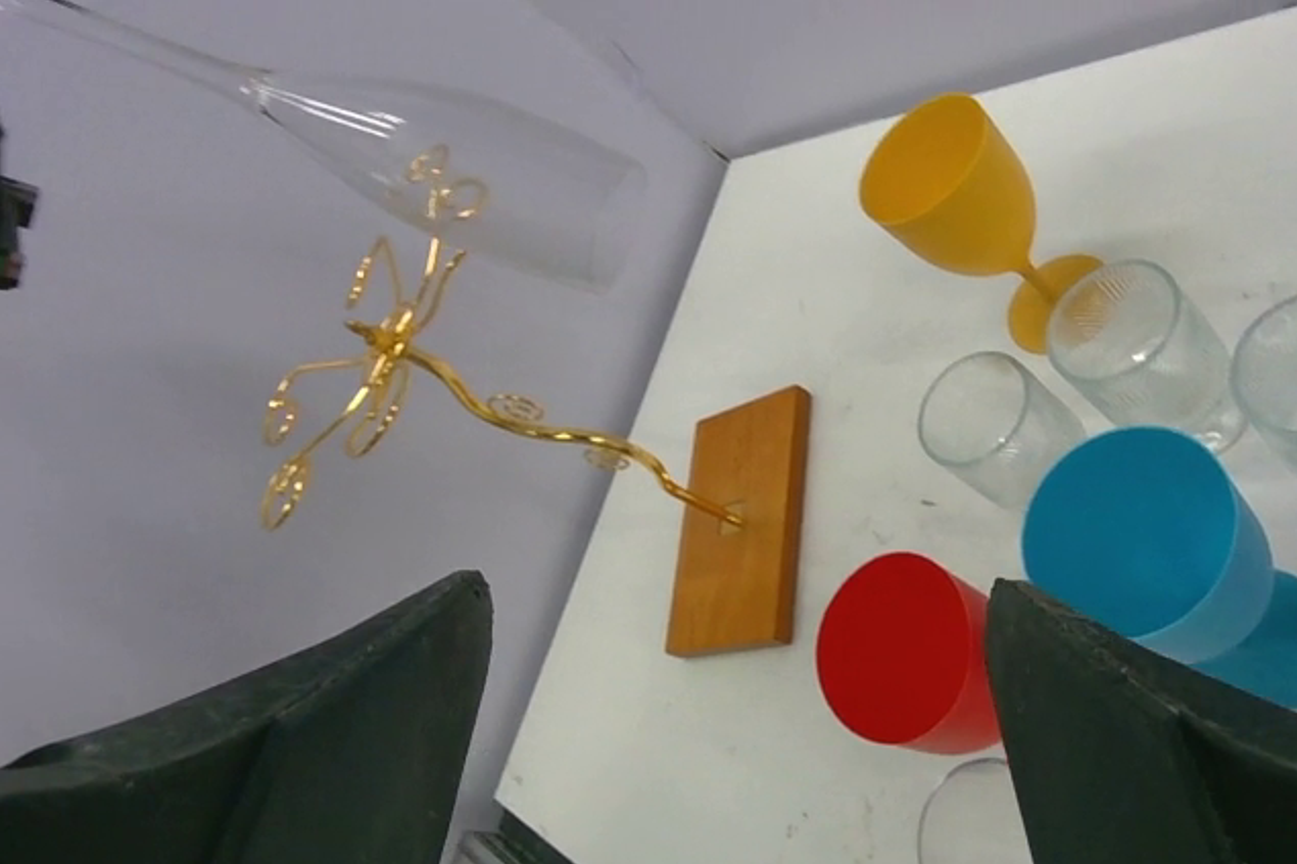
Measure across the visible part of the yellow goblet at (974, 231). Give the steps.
Actual size ≈ 6.7 cm
Endpoints: (944, 267), (1026, 171)
Size in pixels = √((1026 - 944)² + (267 - 171)²) = 126 px
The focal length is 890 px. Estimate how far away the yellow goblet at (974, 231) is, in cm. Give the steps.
Depth = focal length · actual size / size in pixels = 890 · 6.7 / 126 = 47.3 cm
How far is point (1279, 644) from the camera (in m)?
0.415
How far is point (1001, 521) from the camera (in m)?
0.567
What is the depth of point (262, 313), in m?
0.699
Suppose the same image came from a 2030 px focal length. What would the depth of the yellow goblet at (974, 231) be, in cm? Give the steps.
Depth = focal length · actual size / size in pixels = 2030 · 6.7 / 126 = 107.9 cm
